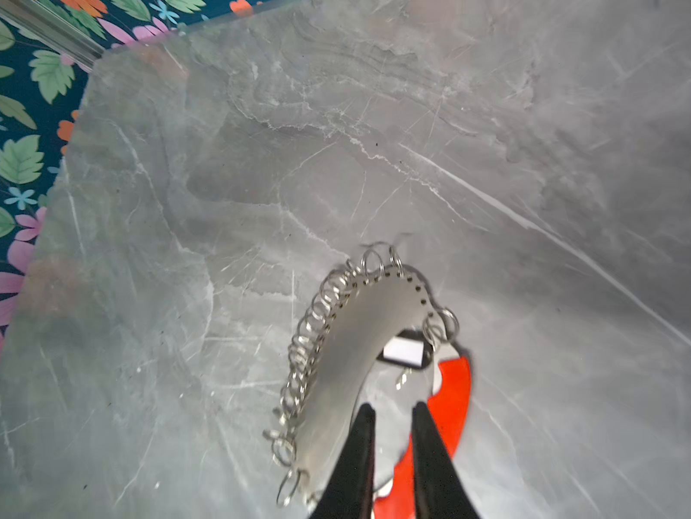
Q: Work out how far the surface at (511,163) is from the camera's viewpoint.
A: roughly 0.193 m
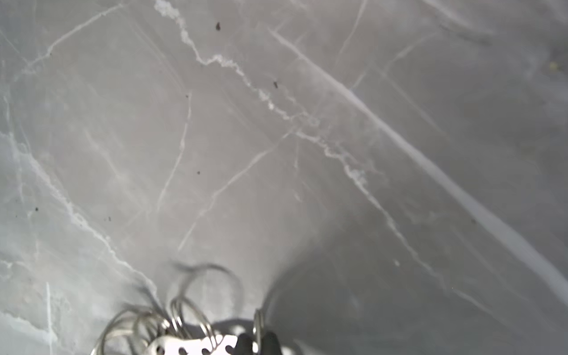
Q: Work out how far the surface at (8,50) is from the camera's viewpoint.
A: roughly 0.125 m
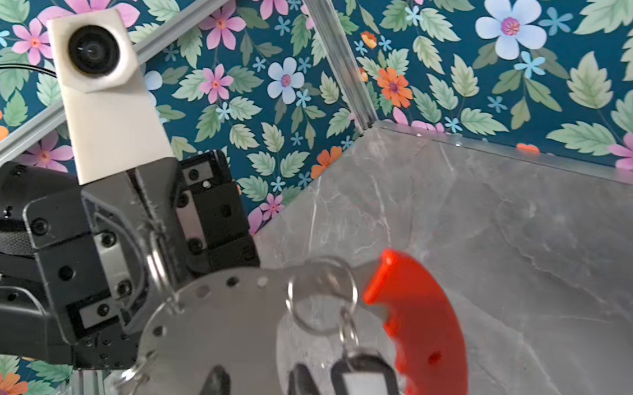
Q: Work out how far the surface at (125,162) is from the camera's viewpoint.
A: roughly 0.168 m
